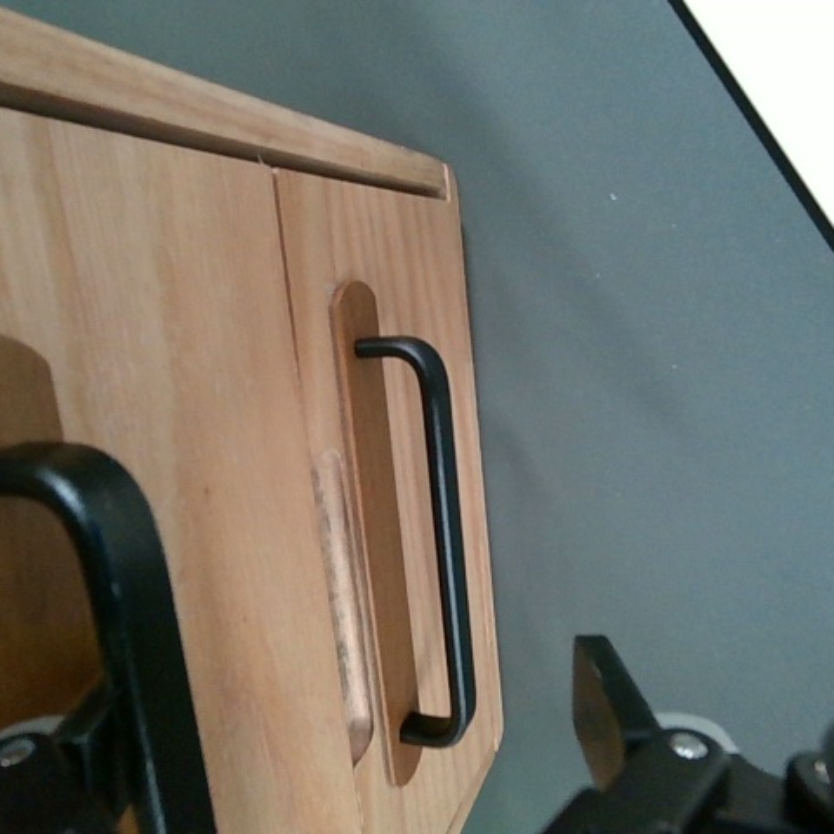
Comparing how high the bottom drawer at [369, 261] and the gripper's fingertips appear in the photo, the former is higher.
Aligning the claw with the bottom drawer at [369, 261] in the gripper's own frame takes 0.8 cm left and 10.0 cm up.
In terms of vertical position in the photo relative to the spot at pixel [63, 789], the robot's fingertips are further up.
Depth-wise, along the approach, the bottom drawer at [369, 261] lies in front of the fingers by 12.8 cm.
